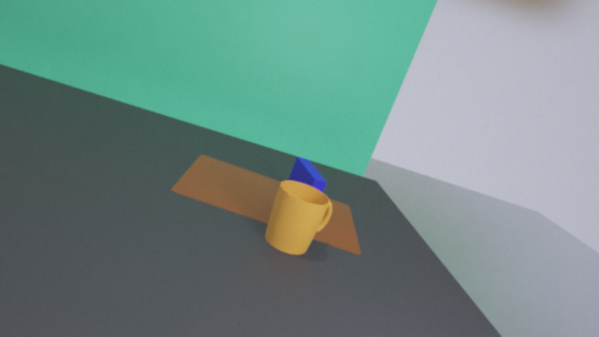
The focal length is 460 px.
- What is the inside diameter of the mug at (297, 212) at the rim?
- 79 millimetres
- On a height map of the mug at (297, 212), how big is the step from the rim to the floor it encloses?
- 86 millimetres
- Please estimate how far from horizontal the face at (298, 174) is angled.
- 90°
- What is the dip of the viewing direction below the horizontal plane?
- 16°
